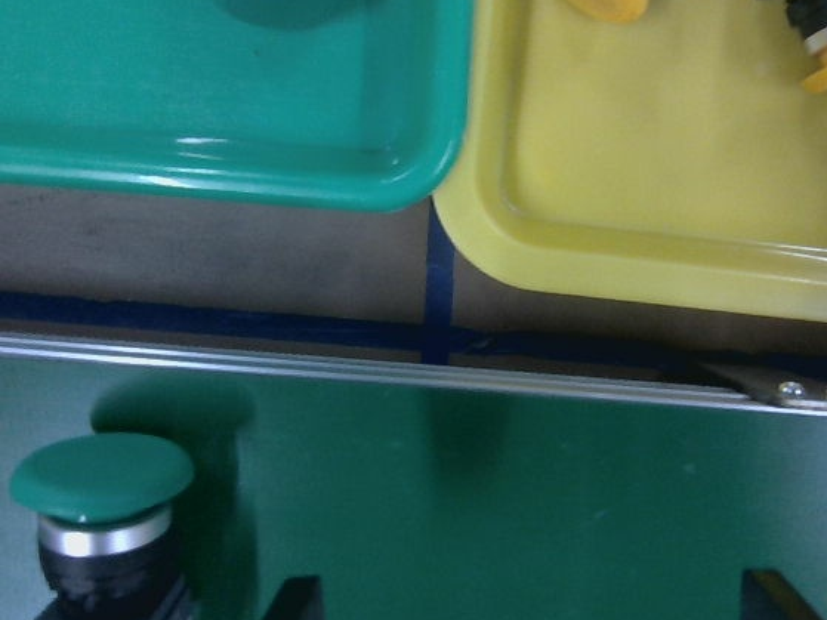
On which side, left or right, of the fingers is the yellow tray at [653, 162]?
right
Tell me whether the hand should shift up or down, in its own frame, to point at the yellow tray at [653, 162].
up
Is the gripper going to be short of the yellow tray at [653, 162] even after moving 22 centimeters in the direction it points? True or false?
false
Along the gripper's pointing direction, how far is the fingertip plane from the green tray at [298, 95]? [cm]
8.3 centimeters
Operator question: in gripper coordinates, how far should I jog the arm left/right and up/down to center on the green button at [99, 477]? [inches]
left: 4.1 inches and up: 0.9 inches
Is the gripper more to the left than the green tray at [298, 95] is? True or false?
false
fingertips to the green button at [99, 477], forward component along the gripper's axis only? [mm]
10 millimeters
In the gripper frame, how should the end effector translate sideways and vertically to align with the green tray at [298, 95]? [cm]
left: 7.1 centimeters and up: 13.1 centimeters
